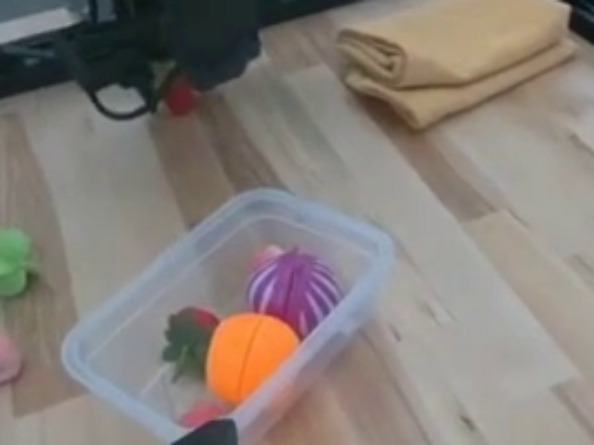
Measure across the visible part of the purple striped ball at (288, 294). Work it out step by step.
Physical span ≈ 4.6 cm
Opposite edges: (268, 315), (322, 261)
Span in pixels = √((322 − 268)² + (315 − 261)²) = 76 px
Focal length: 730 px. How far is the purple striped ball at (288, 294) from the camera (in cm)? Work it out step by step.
Distance = focal length × physical span ÷ span in pixels = 730 × 4.6 ÷ 76 = 44.2 cm
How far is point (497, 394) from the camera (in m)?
0.407
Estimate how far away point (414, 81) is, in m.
0.581
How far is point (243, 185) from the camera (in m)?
0.561
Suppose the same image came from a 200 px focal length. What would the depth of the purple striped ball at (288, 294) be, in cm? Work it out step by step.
Distance = focal length × physical span ÷ span in pixels = 200 × 4.6 ÷ 76 = 12.1 cm
